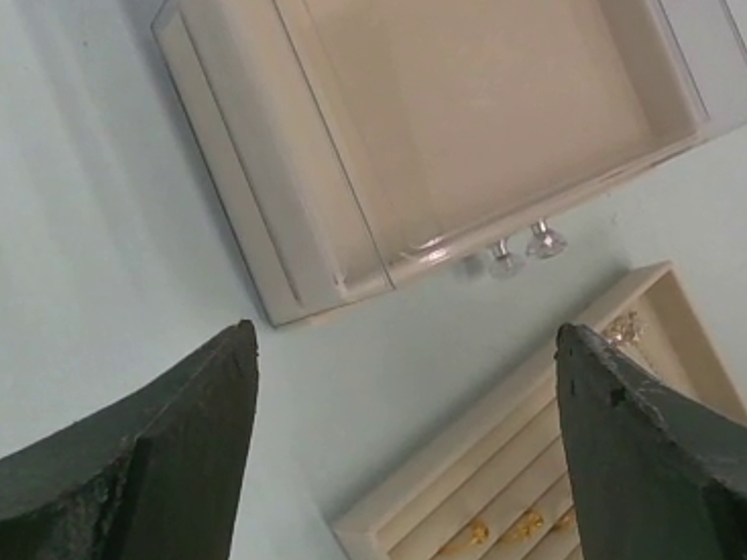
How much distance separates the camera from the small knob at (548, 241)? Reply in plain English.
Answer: Relative to the camera, the small knob at (548, 241) sits at a depth of 35.0 centimeters.
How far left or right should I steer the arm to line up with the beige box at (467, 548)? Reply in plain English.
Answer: The arm's lateral step to align the jaws with the beige box at (467, 548) is 2.6 centimeters right.
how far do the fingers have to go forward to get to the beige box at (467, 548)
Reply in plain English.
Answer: Only counting the approach direction, the beige box at (467, 548) is forward of the fingertip plane by 3.6 centimeters.
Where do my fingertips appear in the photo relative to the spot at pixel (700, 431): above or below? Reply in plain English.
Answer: In the photo, the fingertips are above the spot at pixel (700, 431).
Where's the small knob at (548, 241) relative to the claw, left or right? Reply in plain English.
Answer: Measured against the claw, the small knob at (548, 241) lies right.
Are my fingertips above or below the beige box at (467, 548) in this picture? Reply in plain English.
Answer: In the picture, the fingertips are above the beige box at (467, 548).
